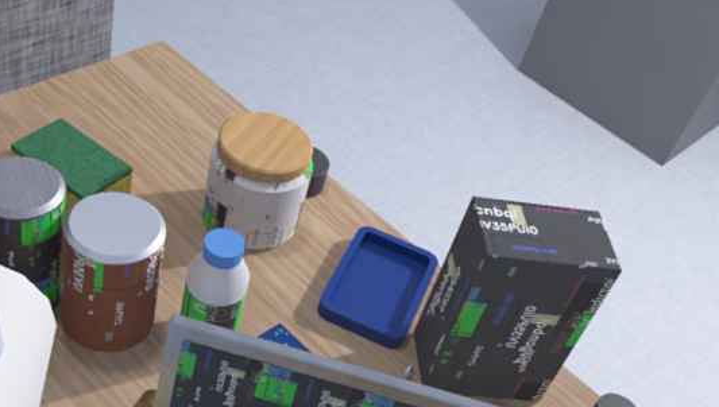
Query: which one is more distant the can at pixel (111, 271) or the tray at pixel (378, 287)
(A) the can
(B) the tray
Result: (B)
Query: Distance from the can at pixel (111, 271) to the bottle at pixel (217, 280)?
(A) 7.9 cm
(B) 1.6 cm
(C) 3.6 cm
Result: (A)
Query: Less than 100 cm from the camera: is that where the bottle at pixel (217, 280) is?
(A) No
(B) Yes
Result: (B)
Query: What's the distance from my viewpoint to the spot at (445, 317)?
(A) 51.3 cm
(B) 35.8 cm
(C) 73.7 cm
Result: (C)
Query: Ranking the spot at (468, 388) and the spot at (389, 391) by distance from the camera, which comes out farther?
(A) the spot at (389, 391)
(B) the spot at (468, 388)
Result: (B)
